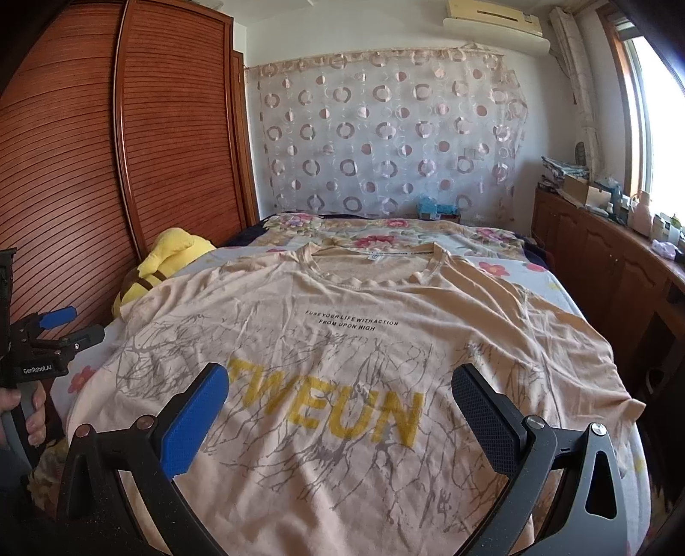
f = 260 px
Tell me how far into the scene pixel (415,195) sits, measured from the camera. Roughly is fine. 195 centimeters
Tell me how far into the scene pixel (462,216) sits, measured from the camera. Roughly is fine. 187 centimeters
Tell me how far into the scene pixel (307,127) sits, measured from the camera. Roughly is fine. 187 centimeters
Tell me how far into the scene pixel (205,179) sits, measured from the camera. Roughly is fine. 106 centimeters
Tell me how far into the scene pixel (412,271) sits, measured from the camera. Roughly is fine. 31 centimeters
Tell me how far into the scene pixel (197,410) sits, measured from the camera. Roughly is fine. 8 centimeters
